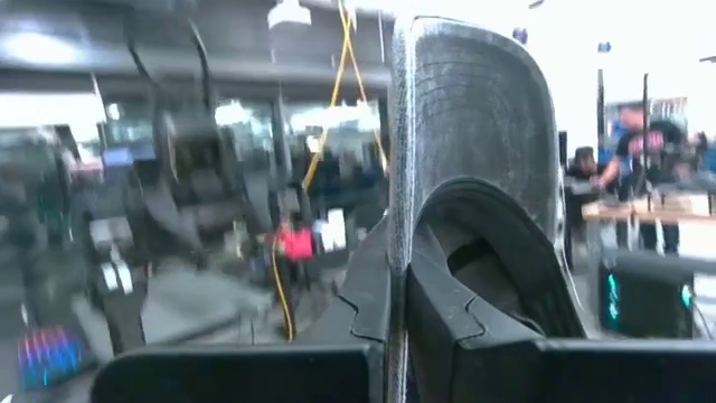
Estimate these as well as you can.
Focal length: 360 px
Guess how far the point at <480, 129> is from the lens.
about 16.5 cm
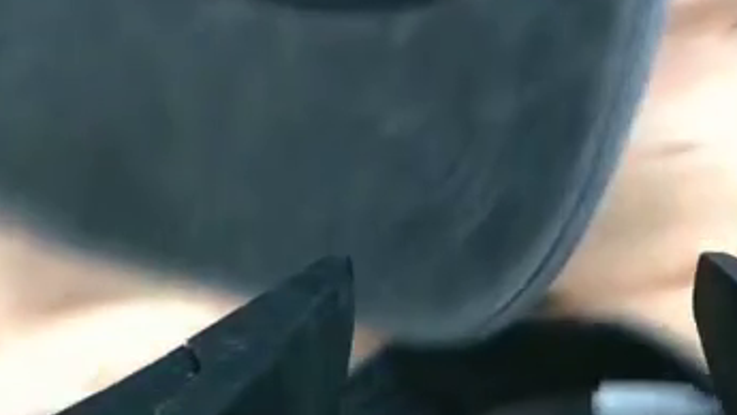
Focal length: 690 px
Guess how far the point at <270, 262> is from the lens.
about 18.1 cm
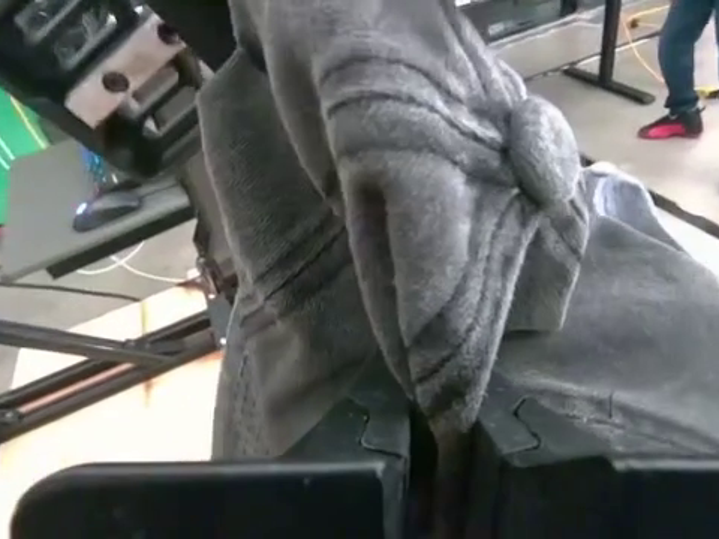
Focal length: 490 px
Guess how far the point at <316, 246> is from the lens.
about 11.0 cm
